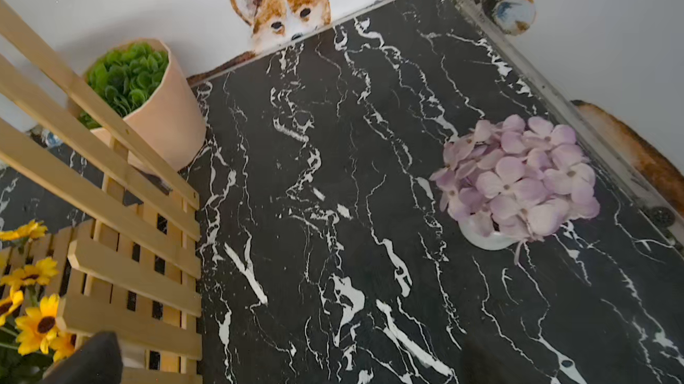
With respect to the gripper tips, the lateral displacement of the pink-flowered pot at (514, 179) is 14.8 cm right.
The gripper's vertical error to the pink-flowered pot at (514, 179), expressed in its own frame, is 3.3 cm down.
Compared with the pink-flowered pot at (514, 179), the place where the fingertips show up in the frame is lower.
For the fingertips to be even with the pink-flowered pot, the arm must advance 13.9 cm.
